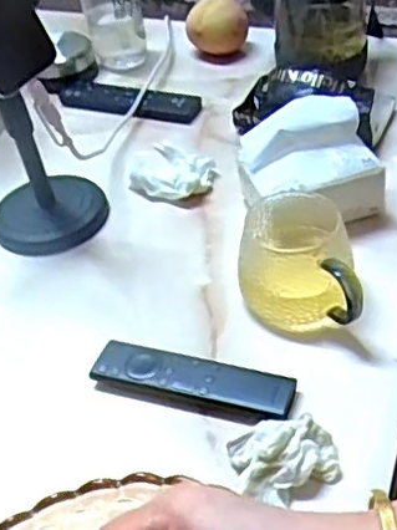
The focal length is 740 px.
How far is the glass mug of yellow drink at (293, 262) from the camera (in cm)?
61.6
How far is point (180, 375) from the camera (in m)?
0.558
